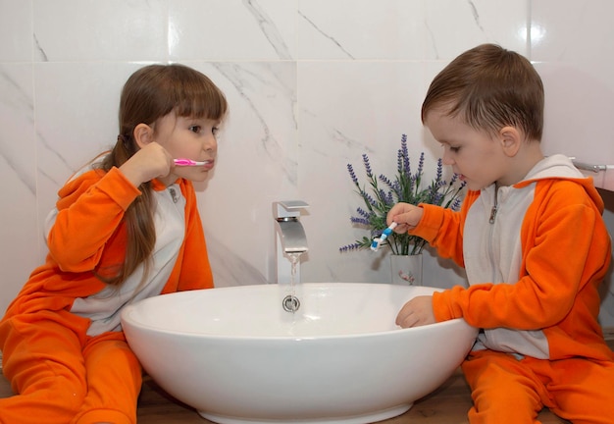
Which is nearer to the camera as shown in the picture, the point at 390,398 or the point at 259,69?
the point at 390,398

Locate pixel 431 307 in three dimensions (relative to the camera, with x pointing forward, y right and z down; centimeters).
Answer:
(121, 21, 16)

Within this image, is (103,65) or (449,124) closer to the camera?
(449,124)

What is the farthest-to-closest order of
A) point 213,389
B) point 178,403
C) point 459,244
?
point 459,244 > point 178,403 > point 213,389

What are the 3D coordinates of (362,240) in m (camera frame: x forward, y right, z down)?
(1.61, 0.13, 0.07)

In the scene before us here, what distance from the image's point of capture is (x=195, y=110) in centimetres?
139

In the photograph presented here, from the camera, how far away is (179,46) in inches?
60.1

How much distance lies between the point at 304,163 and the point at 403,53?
1.09 ft

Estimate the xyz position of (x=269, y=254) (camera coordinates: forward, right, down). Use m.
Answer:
(1.60, -0.08, 0.10)

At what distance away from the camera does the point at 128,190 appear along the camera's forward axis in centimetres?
121

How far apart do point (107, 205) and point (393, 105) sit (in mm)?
705

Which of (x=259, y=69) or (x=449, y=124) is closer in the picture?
(x=449, y=124)

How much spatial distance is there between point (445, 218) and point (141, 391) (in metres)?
0.69

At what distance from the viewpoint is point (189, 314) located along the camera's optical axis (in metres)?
1.33

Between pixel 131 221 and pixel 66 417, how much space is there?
1.27ft

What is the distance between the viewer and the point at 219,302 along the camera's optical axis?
137 cm

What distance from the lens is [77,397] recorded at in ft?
3.66

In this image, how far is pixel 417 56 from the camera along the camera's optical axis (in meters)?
1.60

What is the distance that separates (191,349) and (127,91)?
2.08 ft

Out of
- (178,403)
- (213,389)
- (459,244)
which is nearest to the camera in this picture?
(213,389)

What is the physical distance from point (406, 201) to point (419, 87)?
26 cm

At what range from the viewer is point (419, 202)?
5.15 ft

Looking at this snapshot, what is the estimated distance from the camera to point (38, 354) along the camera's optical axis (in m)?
1.19
